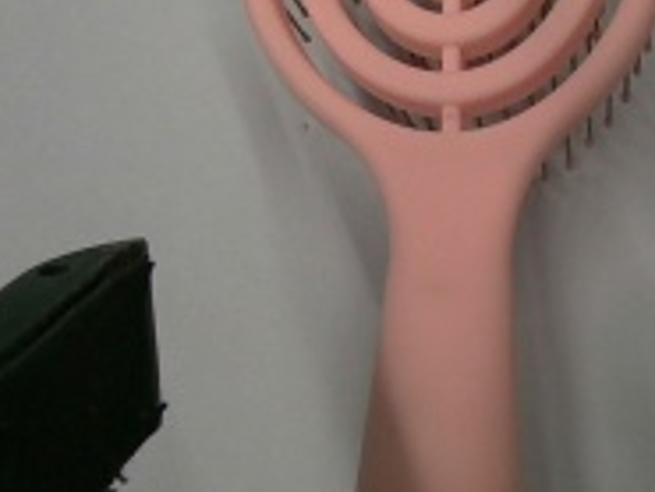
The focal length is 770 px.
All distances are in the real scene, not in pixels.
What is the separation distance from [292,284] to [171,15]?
6.7cm

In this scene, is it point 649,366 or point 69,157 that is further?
point 69,157

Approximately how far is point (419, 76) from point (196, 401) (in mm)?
74

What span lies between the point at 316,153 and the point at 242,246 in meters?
0.023

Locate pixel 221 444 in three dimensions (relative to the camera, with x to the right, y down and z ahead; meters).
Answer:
(-0.019, 0.036, 0.149)

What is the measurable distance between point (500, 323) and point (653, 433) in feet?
0.131

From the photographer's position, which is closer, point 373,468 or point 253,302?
point 373,468

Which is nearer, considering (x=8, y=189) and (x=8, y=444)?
(x=8, y=444)

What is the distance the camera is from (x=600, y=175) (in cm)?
14.3

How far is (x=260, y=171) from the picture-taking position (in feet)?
0.523

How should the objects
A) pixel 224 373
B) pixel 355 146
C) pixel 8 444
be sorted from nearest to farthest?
1. pixel 8 444
2. pixel 355 146
3. pixel 224 373

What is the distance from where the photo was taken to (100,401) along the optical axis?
82 mm

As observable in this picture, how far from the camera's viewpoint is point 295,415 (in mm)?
147

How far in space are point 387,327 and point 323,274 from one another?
33 millimetres

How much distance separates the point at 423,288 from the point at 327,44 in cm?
4.4

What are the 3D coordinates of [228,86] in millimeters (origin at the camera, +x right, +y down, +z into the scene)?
(-20, -34, 165)

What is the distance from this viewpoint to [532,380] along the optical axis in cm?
13.8

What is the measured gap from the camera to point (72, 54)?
0.175 metres

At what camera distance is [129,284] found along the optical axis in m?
0.086

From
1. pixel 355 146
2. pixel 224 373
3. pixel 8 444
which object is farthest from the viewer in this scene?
pixel 224 373

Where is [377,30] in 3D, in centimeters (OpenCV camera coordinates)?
(0.9, -3.9, 13.6)

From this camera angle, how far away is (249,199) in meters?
0.158

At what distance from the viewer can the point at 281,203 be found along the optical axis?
15.7 cm
